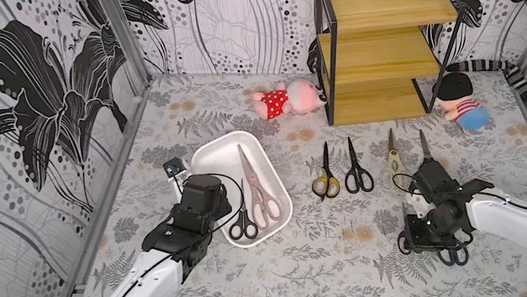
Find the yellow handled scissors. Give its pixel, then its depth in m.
(328, 186), 0.980 m
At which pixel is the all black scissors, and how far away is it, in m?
(358, 178), 1.003 m
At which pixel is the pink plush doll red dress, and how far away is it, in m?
(299, 96), 1.096 m
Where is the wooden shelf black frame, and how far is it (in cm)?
(384, 41), 109.3 cm
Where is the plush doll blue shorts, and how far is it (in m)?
(454, 91), 1.088 m
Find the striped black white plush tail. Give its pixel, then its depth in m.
(516, 76), 1.228 m
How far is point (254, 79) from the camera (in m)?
1.24
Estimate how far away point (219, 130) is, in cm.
111.1
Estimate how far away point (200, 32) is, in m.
1.16
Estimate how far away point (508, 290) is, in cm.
82.8
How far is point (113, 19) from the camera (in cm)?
107.2
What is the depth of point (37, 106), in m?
0.80
